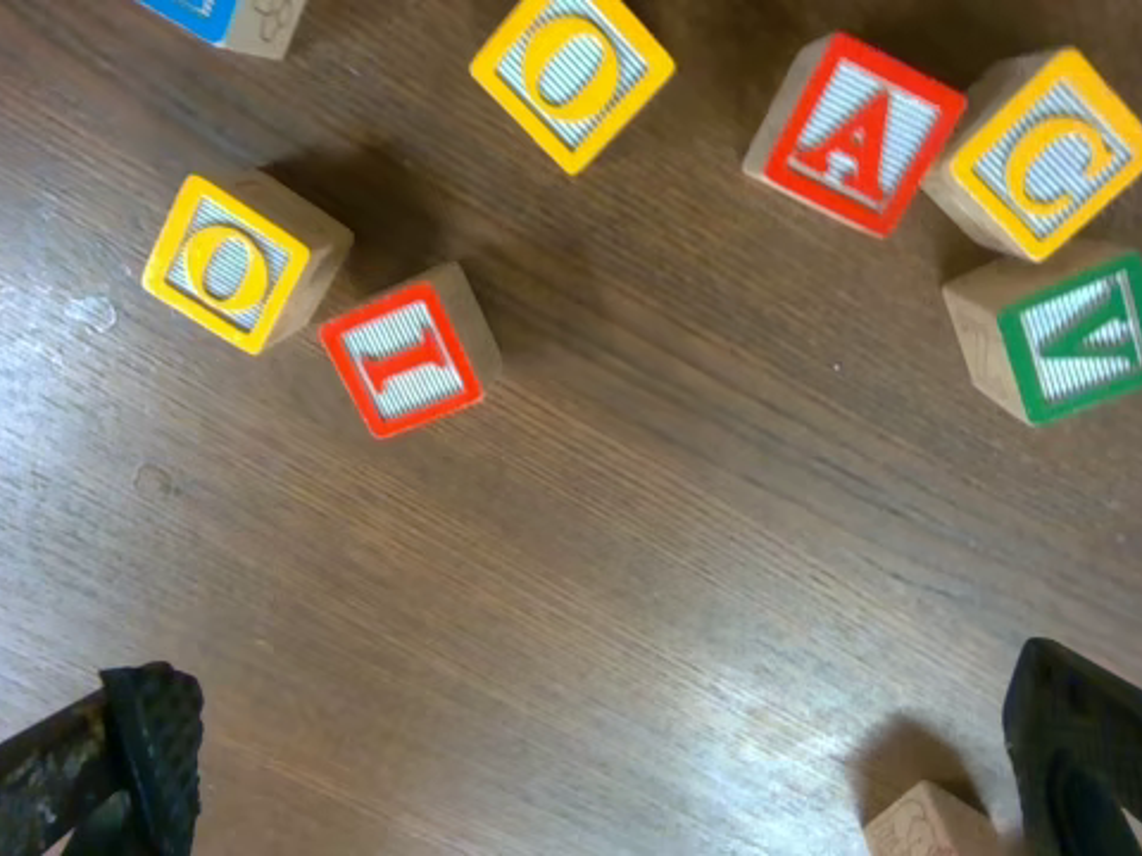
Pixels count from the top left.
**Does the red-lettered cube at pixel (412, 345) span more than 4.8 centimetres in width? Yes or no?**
No

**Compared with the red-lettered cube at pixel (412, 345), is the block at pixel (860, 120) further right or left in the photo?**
Right

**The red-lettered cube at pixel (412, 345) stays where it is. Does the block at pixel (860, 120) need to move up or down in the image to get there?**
Down

